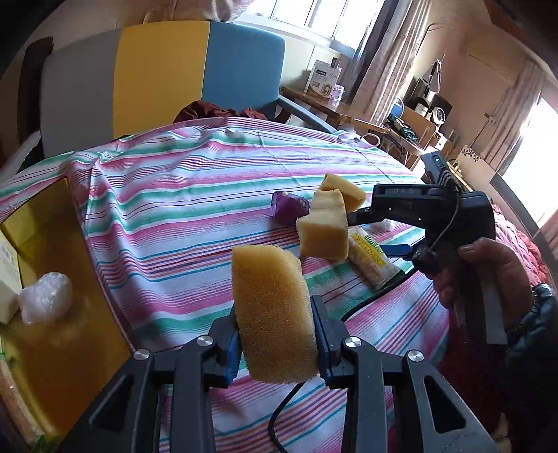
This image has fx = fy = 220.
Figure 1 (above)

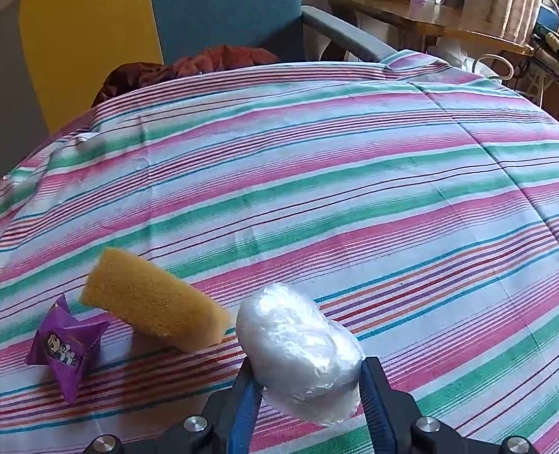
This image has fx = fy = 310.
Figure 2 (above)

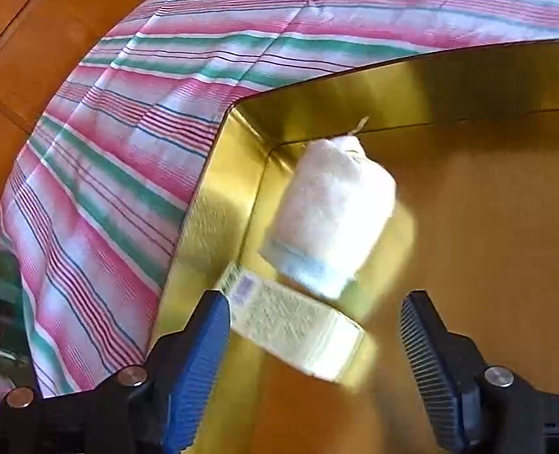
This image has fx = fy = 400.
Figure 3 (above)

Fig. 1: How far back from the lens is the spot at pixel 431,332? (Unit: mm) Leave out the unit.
219
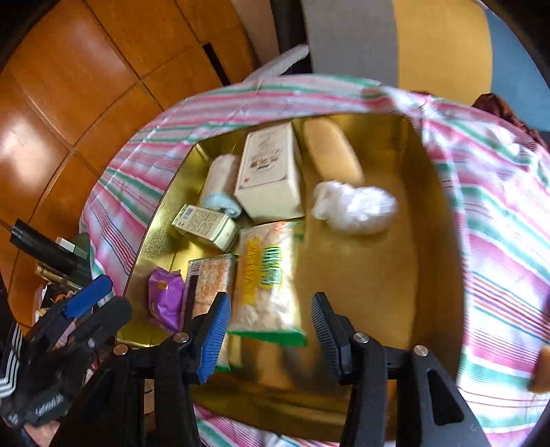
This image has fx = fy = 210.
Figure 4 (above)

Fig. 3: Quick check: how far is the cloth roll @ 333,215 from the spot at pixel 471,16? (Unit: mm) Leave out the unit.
195
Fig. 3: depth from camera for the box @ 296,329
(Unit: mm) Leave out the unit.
173
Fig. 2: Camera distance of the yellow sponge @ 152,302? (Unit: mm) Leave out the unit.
128
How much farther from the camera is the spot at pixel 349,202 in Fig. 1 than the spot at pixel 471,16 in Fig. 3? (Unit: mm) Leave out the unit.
57
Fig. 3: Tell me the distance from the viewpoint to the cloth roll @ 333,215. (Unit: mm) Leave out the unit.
183
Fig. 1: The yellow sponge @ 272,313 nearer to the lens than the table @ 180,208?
yes
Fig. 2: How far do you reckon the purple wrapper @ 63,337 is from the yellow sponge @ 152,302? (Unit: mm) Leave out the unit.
79
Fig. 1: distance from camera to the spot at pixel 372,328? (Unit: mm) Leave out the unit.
206
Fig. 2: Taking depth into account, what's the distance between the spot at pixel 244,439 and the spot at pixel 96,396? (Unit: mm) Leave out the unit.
135
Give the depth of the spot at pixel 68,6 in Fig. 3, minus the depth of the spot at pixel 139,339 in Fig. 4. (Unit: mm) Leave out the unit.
475
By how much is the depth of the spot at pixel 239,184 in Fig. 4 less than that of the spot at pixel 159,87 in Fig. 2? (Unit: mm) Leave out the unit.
165
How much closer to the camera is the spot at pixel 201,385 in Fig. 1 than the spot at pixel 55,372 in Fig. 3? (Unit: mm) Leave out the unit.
249
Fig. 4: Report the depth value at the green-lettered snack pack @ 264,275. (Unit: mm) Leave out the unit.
150
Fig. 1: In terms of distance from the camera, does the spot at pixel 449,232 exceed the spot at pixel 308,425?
yes
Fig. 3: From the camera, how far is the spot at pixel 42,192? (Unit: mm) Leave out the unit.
473
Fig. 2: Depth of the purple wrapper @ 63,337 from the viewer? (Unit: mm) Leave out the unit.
143
